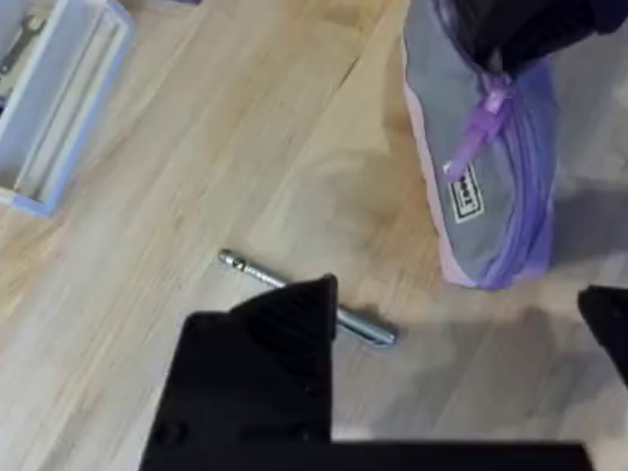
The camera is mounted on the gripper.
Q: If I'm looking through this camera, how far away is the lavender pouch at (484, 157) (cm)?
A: Approx. 30.8 cm.
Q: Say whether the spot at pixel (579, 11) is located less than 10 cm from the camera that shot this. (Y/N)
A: N.
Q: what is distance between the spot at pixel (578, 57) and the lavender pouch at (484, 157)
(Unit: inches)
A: Approx. 6.0 in.
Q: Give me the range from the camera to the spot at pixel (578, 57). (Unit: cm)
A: Approx. 39.1 cm.
